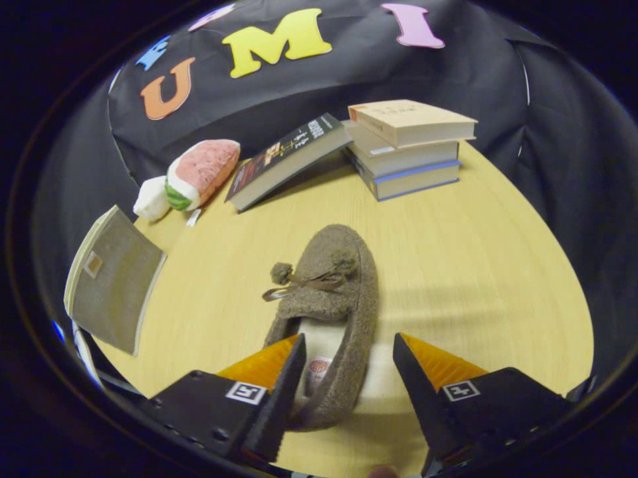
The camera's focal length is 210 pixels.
Prompt: Is the surface at (339, 103) at less than 1m from the camera?
Response: Yep.

Prompt: Along the viewing direction, how far away is the surface at (346, 101)?
Response: 0.538m.

Prompt: Is distance camera to the surface at (309, 99) smaller than 1m?
Response: Yep.

